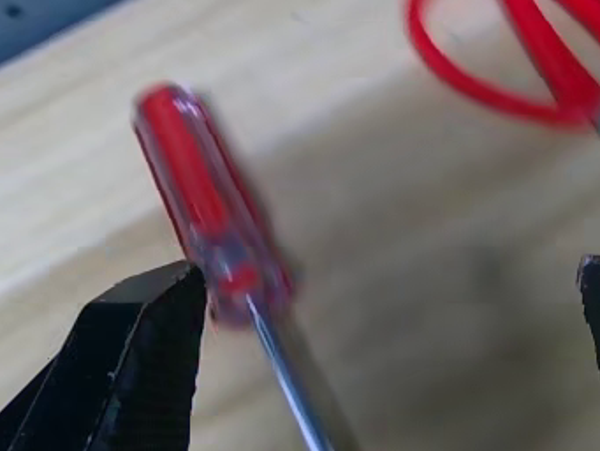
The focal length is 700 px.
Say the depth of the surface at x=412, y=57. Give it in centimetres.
23.6 cm.
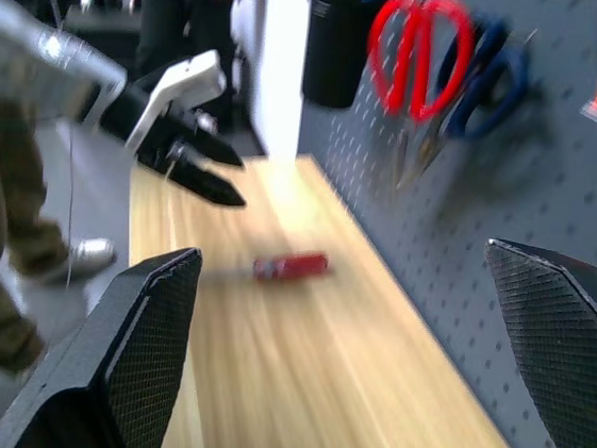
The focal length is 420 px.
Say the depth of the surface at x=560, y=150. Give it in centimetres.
26.4 cm.
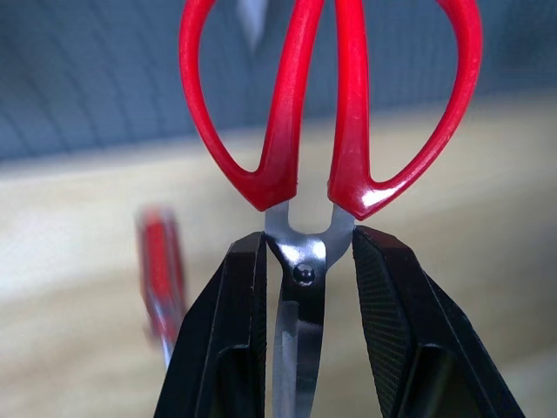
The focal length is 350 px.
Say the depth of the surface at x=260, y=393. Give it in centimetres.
6.9 cm.
